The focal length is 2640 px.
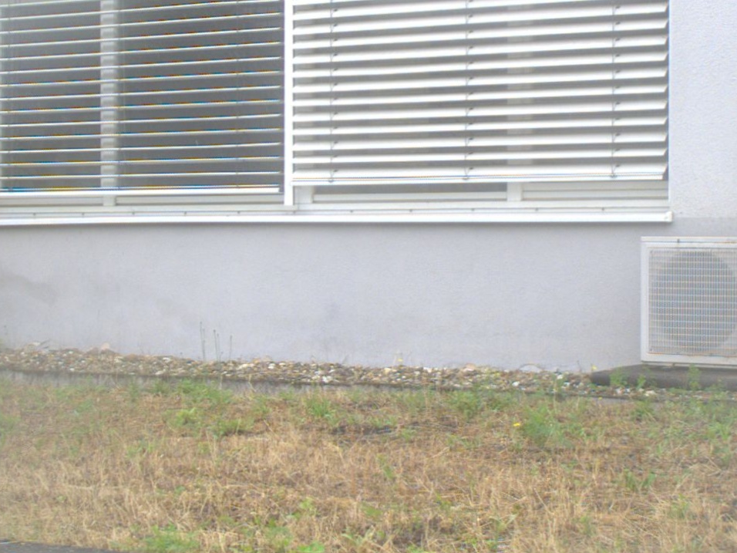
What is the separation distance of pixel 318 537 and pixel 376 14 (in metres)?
6.36

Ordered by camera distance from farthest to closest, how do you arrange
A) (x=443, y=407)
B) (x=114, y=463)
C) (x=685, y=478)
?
(x=443, y=407) > (x=114, y=463) > (x=685, y=478)

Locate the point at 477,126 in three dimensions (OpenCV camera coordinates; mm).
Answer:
(495, -680, 12080)

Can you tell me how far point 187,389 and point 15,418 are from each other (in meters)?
1.25

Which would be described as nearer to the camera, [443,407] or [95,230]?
[443,407]

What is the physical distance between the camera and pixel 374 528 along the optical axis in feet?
22.4

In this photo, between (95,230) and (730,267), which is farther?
(95,230)

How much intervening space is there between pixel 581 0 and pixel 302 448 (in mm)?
3364

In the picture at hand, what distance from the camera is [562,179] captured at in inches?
465

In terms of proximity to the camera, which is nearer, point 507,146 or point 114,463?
point 114,463

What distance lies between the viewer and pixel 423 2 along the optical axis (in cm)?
1226

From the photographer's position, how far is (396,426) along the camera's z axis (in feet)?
32.8

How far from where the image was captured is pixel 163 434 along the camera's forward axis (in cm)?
990

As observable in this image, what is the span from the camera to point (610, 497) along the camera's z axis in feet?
25.8

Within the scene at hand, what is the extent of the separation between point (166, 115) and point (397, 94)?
1.49 meters

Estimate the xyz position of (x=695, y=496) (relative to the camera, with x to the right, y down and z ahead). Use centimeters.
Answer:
(96, 64, 779)

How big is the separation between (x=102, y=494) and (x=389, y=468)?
1191 millimetres

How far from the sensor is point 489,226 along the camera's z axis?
12.0 m

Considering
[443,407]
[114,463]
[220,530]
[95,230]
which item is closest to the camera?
[220,530]

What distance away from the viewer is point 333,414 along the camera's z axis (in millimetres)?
10181

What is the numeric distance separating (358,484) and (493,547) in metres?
1.51

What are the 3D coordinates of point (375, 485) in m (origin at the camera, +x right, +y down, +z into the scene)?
(0.02, 0.64, 8.17)

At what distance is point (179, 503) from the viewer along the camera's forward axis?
7.61 metres
